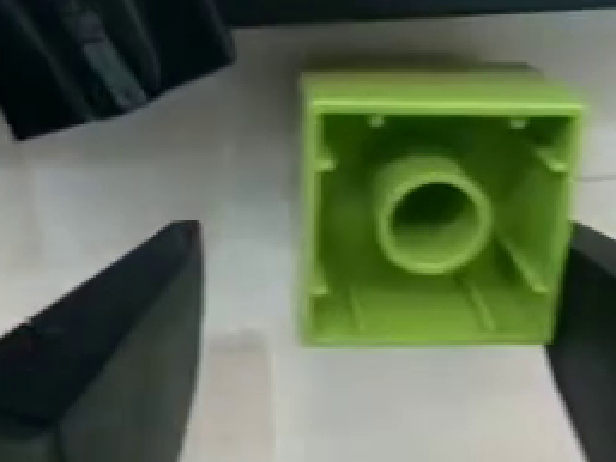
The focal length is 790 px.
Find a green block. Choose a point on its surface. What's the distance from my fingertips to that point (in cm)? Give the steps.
Where the fingertips would meet: at (385, 262), depth ≈ 10.9 cm
Green block: at (439, 147), depth ≈ 9.8 cm
Ahead = object depth − fingertip depth = 9.8 − 10.9 = -1.1 cm
Right of the fingertips ≈ 0.6 cm
Down from the fingertips ≈ -1.6 cm
Total distance = √(ahead² + right² + down²) = √((-1.1)² + 0.6² + (-1.6)²) = 2.0 cm
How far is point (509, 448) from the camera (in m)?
0.134
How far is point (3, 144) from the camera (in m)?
0.112
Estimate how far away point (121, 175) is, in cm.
11.5
